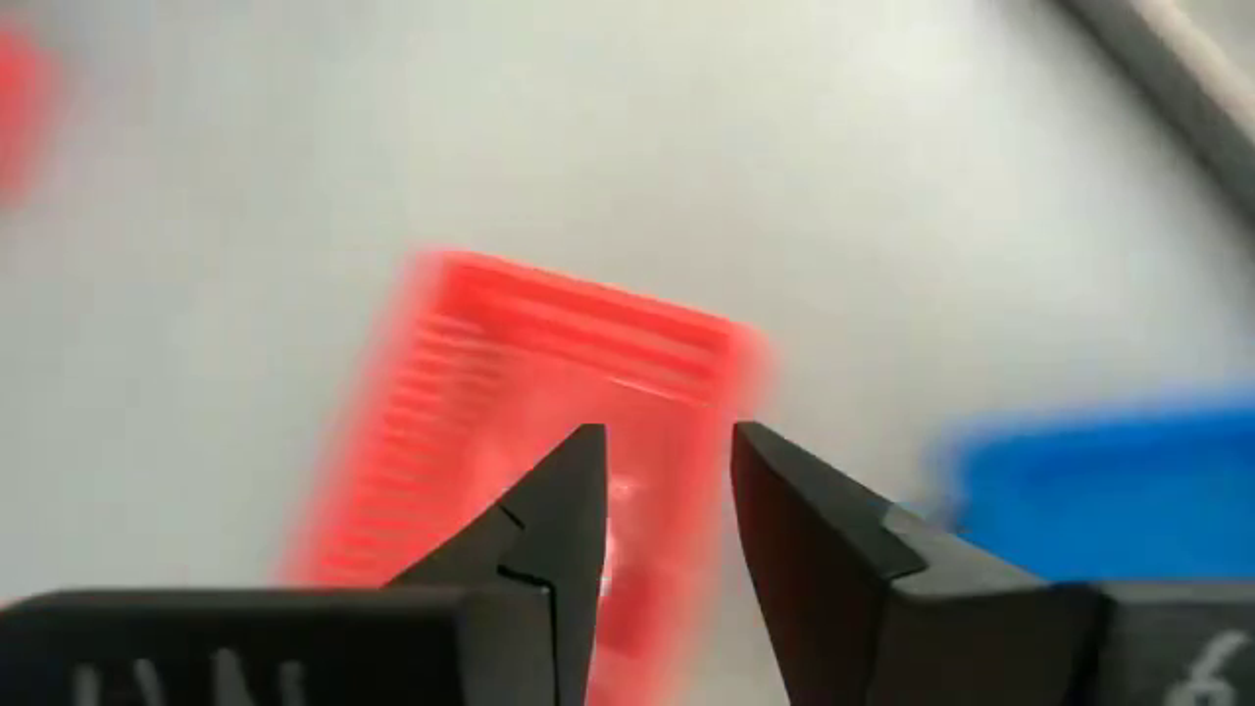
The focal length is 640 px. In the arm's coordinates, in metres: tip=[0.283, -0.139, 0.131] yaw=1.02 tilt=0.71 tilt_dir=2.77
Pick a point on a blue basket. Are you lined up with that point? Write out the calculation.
Blue basket: at (1104, 499)
Spot straight below the gripper: (713, 526)
Offset right in the picture ~ 0.139 m
Offset up in the picture ~ 0.007 m
Picture right, in the arm's axes = (cos(yaw), sin(yaw)) = (cos(1.02), sin(1.02)) = (0.523, 0.852)
Picture up, in the arm's axes = (-sin(yaw), cos(yaw)) = (-0.852, 0.523)
Move = offset right * picture right + offset up * picture up = 0.139 * (0.523, 0.852) + 0.007 * (-0.852, 0.523) = (0.067, 0.122) m
Target = tip + move = (0.283, -0.139) + (0.067, 0.122) = (0.350, -0.017) m
Distance to move = sqrt(0.067**2 + 0.122**2) = 0.139 m
Lined up (within 0.02 m)? 0.139 >= 0.02, so no
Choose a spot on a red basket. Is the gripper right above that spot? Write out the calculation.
Red basket: at (530, 353)
Spot straight below the gripper: (713, 526)
Offset right in the picture ~ -0.075 m
Offset up in the picture ~ 0.072 m
Picture right, in the arm's axes = (cos(yaw), sin(yaw)) = (cos(1.02), sin(1.02)) = (0.523, 0.852)
Picture up, in the arm's axes = (-sin(yaw), cos(yaw)) = (-0.852, 0.523)
Move = offset right * picture right + offset up * picture up = -0.075 * (0.523, 0.852) + 0.072 * (-0.852, 0.523) = (-0.101, -0.026) m
Target = tip + move = (0.283, -0.139) + (-0.101, -0.026) = (0.182, -0.165) m
Distance to move = sqrt((-0.101)**2 + (-0.026)**2) = 0.104 m
Lined up (within 0.02 m)? 0.104 >= 0.02, so no
